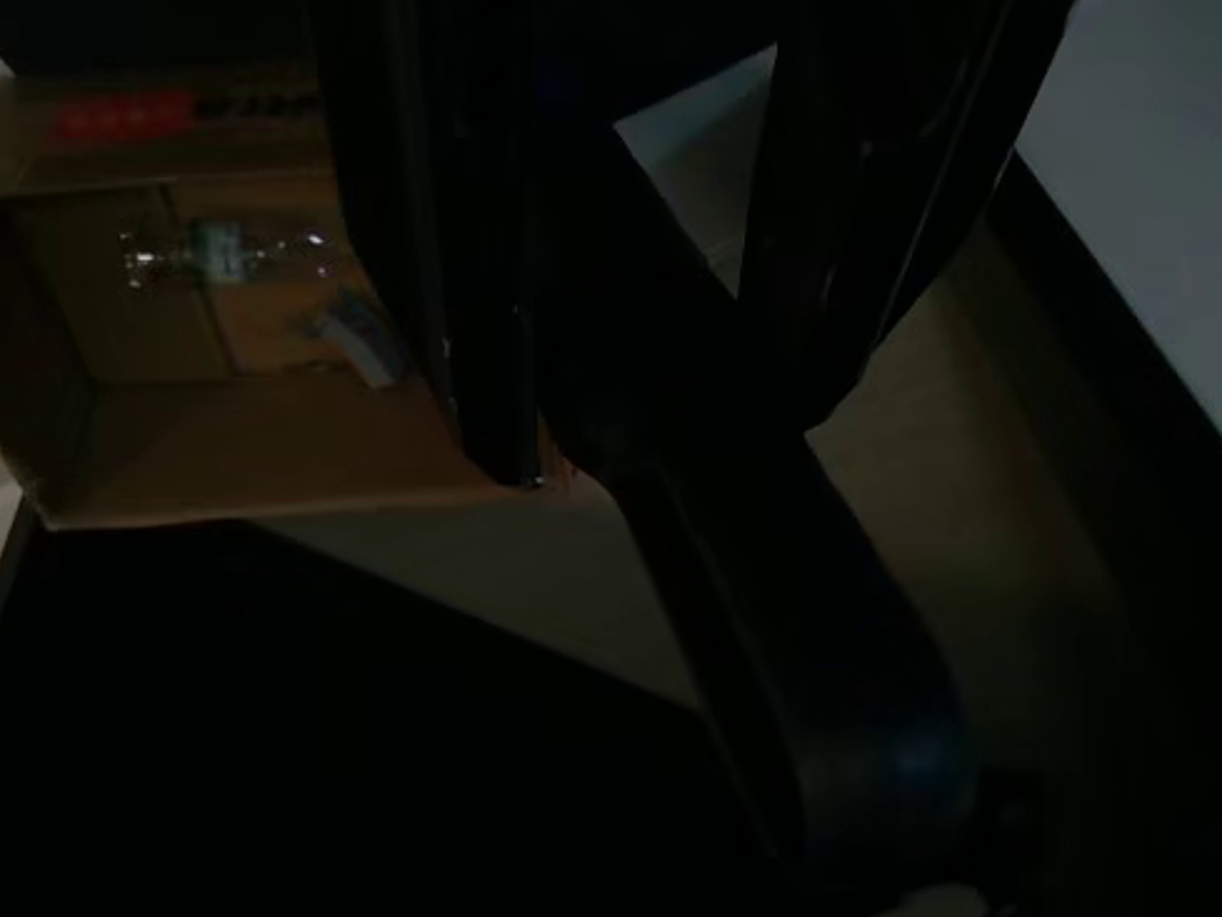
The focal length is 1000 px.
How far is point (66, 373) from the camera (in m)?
0.787
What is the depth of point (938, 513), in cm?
93.8
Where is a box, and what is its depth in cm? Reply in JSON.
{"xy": [133, 408], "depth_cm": 81.8}
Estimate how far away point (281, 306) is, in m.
0.767
